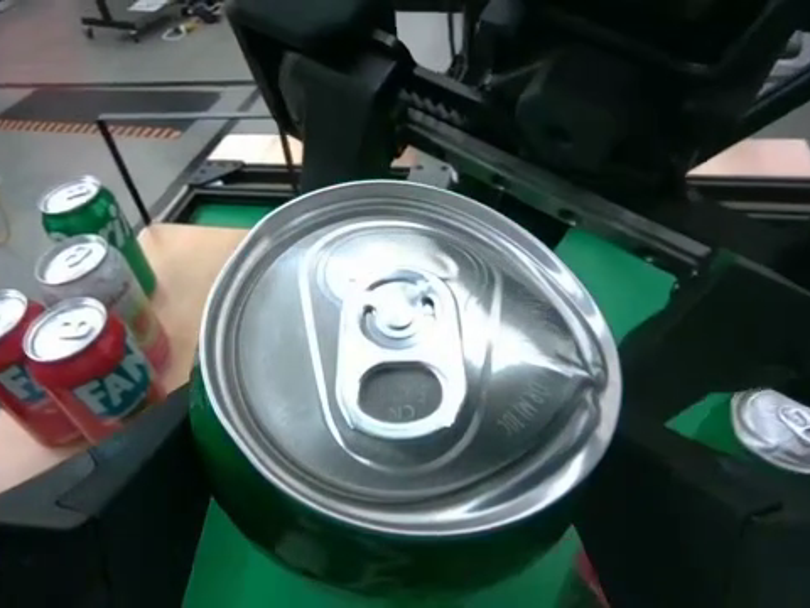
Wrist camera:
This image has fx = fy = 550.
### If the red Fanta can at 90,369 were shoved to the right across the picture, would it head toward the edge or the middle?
the middle

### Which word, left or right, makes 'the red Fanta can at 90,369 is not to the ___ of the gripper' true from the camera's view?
right

